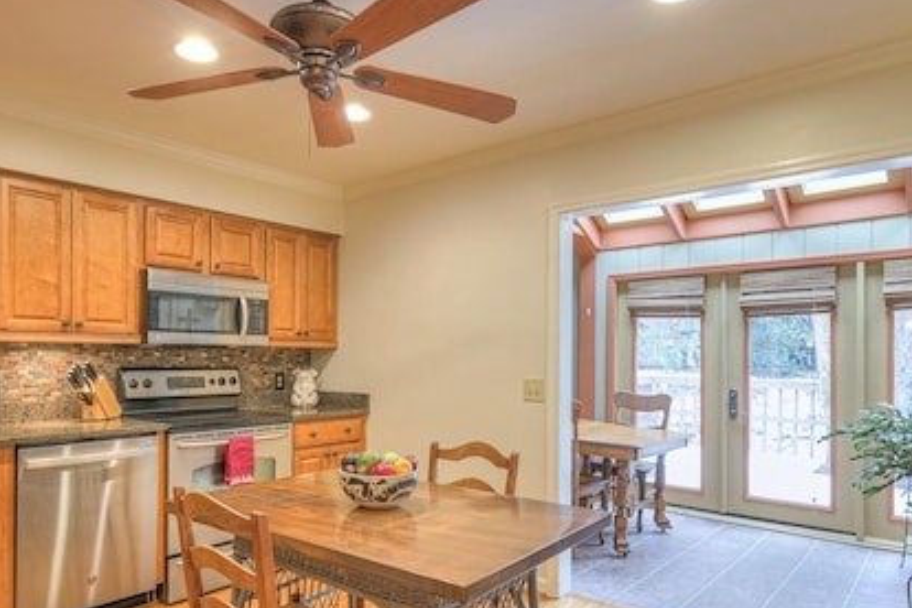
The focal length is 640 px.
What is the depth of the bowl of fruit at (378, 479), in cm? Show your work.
Edge pixels: (338, 478), (418, 478)
Physical span ≈ 25.7 cm
Span in pixels = 418 - 338 = 80 px
Distance = focal length × physical span / span in pixels = 640 × 25.7 / 80 = 205.6 cm
